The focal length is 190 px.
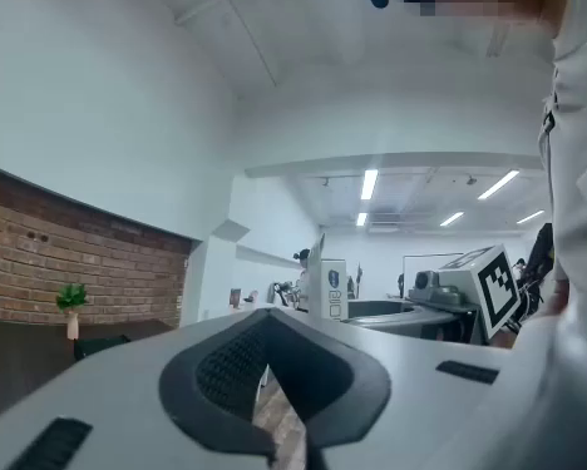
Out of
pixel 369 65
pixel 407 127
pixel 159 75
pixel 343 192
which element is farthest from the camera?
pixel 343 192

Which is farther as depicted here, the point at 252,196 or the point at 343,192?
the point at 343,192

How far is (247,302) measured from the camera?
2.17 meters

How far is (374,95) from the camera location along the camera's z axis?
56.22 inches

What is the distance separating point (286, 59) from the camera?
1588mm

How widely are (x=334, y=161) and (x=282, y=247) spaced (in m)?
2.04

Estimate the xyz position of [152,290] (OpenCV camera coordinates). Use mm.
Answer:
(-1001, 429, 1125)

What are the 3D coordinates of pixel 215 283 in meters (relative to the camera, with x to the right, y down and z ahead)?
(-0.673, 0.442, 1.546)

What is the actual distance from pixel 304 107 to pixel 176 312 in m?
2.20

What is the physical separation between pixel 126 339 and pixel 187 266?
884 mm

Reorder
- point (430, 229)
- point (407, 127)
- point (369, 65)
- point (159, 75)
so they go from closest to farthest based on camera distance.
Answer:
point (159, 75) → point (407, 127) → point (369, 65) → point (430, 229)

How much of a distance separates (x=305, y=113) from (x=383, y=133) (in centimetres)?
73.5

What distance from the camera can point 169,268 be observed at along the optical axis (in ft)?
4.23

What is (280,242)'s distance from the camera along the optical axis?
10.267ft

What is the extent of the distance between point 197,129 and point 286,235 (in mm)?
2387

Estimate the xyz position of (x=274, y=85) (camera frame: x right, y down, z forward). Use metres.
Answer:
(-0.171, -1.679, 1.738)

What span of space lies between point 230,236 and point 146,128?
1.13m

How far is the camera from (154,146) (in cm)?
95.1

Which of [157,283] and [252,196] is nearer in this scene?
[157,283]

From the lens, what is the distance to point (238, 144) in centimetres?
171.2

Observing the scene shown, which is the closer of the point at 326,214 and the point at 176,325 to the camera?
the point at 176,325

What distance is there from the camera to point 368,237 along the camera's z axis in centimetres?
580.5

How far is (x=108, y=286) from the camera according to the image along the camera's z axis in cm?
80.9
